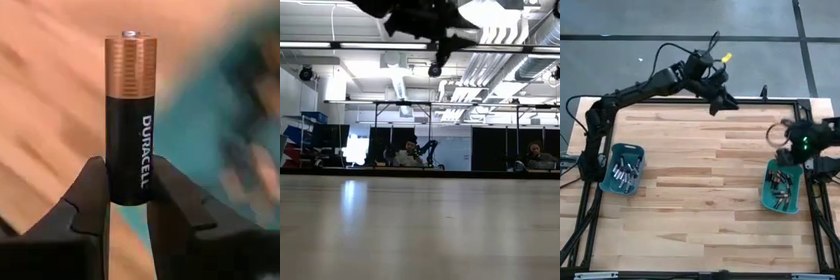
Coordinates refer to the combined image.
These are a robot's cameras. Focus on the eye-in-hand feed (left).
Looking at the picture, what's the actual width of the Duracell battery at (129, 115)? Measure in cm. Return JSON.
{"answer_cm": 1.3}
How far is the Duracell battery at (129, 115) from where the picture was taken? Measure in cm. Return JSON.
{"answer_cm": 8.9}
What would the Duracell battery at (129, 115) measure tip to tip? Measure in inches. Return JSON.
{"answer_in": 1.9}
